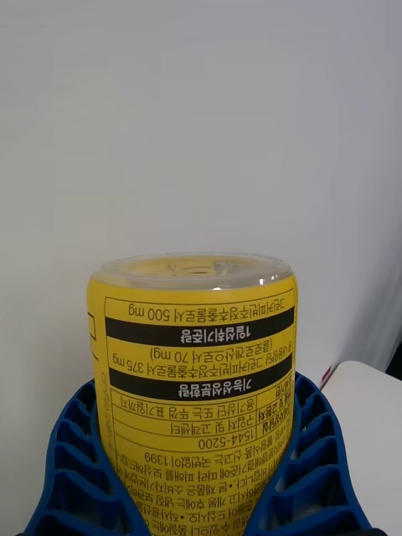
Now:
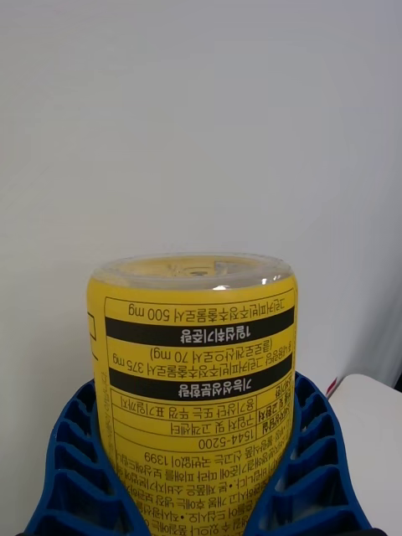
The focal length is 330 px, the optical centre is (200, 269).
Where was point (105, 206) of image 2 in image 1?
[87, 277]
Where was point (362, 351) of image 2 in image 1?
[354, 338]
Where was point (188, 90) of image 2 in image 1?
[160, 152]
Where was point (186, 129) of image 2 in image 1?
[160, 188]
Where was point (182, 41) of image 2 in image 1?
[149, 110]
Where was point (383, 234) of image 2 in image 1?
[372, 228]
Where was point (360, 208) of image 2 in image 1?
[346, 211]
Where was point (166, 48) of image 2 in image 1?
[134, 122]
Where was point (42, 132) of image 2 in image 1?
[20, 230]
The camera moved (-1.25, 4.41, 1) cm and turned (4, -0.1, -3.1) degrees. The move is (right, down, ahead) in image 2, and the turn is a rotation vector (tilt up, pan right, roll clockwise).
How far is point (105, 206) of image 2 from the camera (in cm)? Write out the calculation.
Same point in image 1: (87, 277)
Lens distortion: small
Without the rotation = (87, 277) rotated by (-4, 0.1, 3.1) degrees = (86, 294)
Disparity in y = 294 - 206 = 88 px
Pixels from centre = 294 - 269 = 25 px
Depth = (focal length × move down - pixels from centre × move ahead) / disparity = (330 × 4.41 - 25 × 1) / 88 = (1455.3 - 25) / 88 = 1430.3 / 88 = 16.3 cm
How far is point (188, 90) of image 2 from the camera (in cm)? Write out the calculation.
Same point in image 1: (160, 152)
Lens distortion: small
Without the rotation = (160, 152) rotated by (-4, 0.1, 3.1) degrees = (167, 175)
Disparity in y = 175 - 90 = 85 px
Pixels from centre = 175 - 269 = -94 px
Depth = (focal length × move down - pixels from centre × move ahead) / disparity = (330 × 4.41 - (-94) × 1) / 85 = (1455.3 - (-94)) / 85 = 1549.3 / 85 = 18.2 cm
